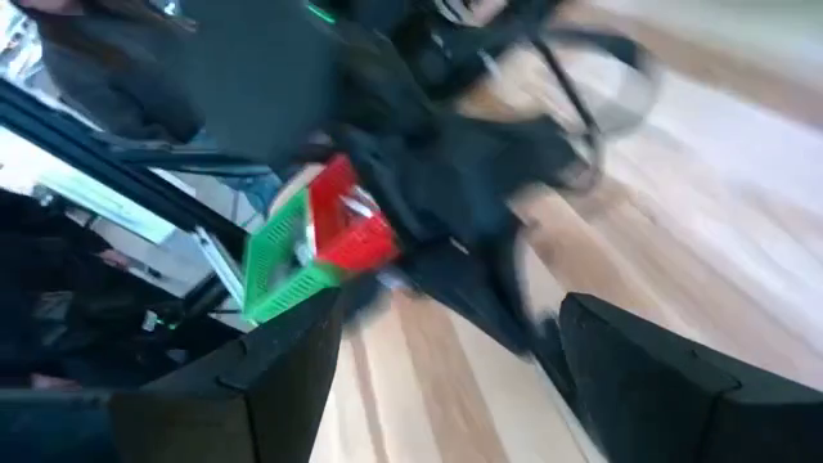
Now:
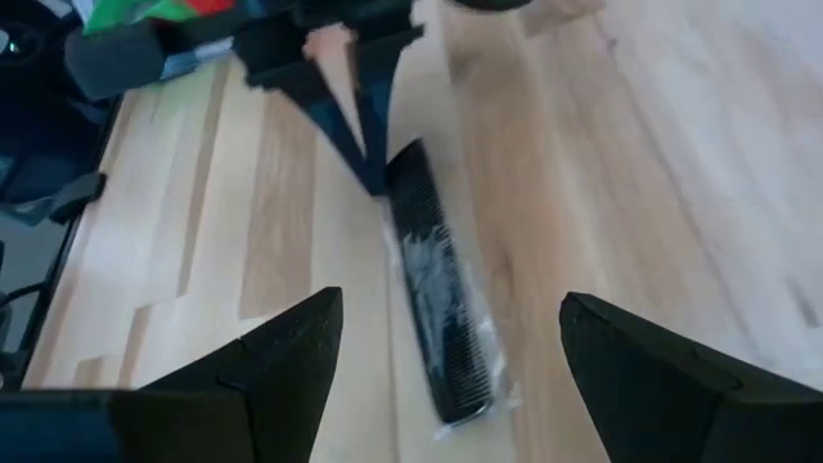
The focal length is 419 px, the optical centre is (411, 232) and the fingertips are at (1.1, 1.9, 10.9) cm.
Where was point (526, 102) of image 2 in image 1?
[611, 269]
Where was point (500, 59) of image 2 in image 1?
[576, 244]
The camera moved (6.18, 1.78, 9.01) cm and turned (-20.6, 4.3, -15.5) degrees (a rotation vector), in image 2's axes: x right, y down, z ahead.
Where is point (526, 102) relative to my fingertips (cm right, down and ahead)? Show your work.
In image 1: (611, 269)
Lens distortion: small
Without the rotation = (611, 269) rotated by (20.6, -4.3, 15.5) degrees = (579, 167)
Disparity in y = 167 - 102 = 65 px
Pixels from centre = 167 - 232 = -65 px
Depth = (focal length * move down - pixels from centre * move ahead) / disparity = (419 * 1.78 - (-65) * 9.01) / 65 = (745.82 - (-585.65)) / 65 = 1331.47 / 65 = 20.5 cm
Right of the camera = (x - centre x) * depth / focal length = (526 - 411) * 20.5 / 419 = 5.6 cm
Down from the camera = (y - centre y) * depth / focal length = (102 - 232) * 20.5 / 419 = -6.4 cm
Offset = (right, down, depth) - fingertips = (5.6, -6.4, 20.5) - (1.1, 1.9, 10.9) = (4.5, -8.3, 9.6) cm
Is that point where the fingertips would close? no
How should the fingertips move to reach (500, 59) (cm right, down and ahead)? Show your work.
In image 1: (576, 244)
Lens distortion: small
Without the rotation = (576, 244) rotated by (20.6, -4.3, 15.5) degrees = (557, 133)
Disparity in y = 133 - 59 = 74 px
Pixels from centre = 133 - 232 = -99 px
Depth = (focal length * move down - pixels from centre * move ahead) / disparity = (419 * 1.78 - (-99) * 9.01) / 74 = (745.82 - (-891.99)) / 74 = 1637.81 / 74 = 22.1 cm
Right of the camera = (x - centre x) * depth / focal length = (500 - 411) * 22.1 / 419 = 4.7 cm
Down from the camera = (y - centre y) * depth / focal length = (59 - 232) * 22.1 / 419 = -9.1 cm
Offset = (right, down, depth) - fingertips = (4.7, -9.1, 22.1) - (1.1, 1.9, 10.9) = (3.6, -11.0, 11.2) cm
Is that point where the fingertips would close? no
